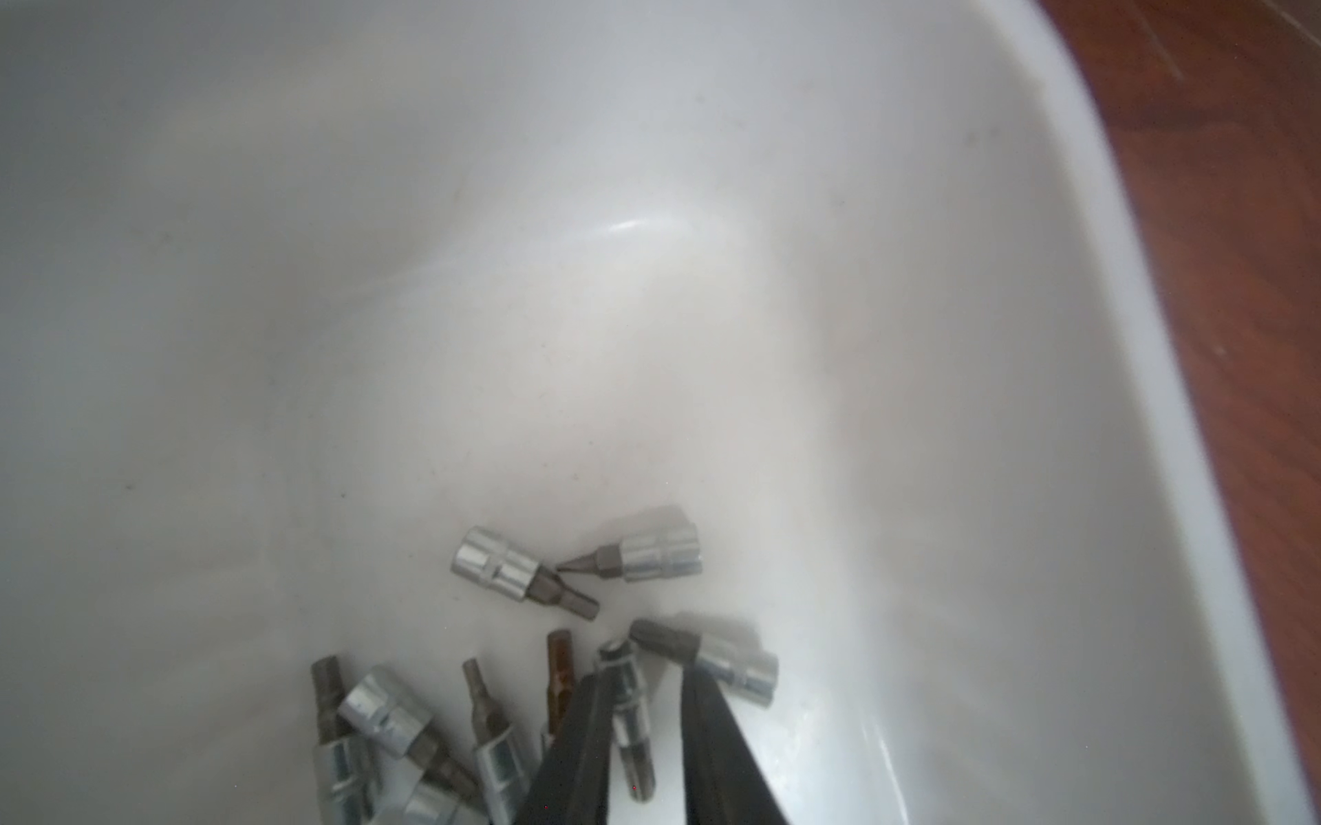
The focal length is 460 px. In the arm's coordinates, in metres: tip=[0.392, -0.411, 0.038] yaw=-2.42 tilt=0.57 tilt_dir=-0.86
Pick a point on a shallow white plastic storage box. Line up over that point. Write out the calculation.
Shallow white plastic storage box: pixel (548, 273)
Going straight down, the gripper lands at: (651, 654)
Error right in the picture: about -0.026 m
Error up in the picture: about 0.087 m
Picture right, in the arm's axes = (cos(yaw), sin(yaw)) = (cos(-2.42), sin(-2.42)) = (-0.751, -0.661)
Picture up, in the arm's axes = (-sin(yaw), cos(yaw)) = (0.661, -0.751)
Move = error right * picture right + error up * picture up = -0.026 * (-0.751, -0.661) + 0.087 * (0.661, -0.751) = (0.077, -0.048) m
New position = tip + move = (0.392, -0.411) + (0.077, -0.048) = (0.469, -0.459) m
Distance to move = sqrt(0.077^2 + (-0.048)^2) = 0.091 m
Lined up to begin with (within 0.02 m)? 0.091 >= 0.02, so no
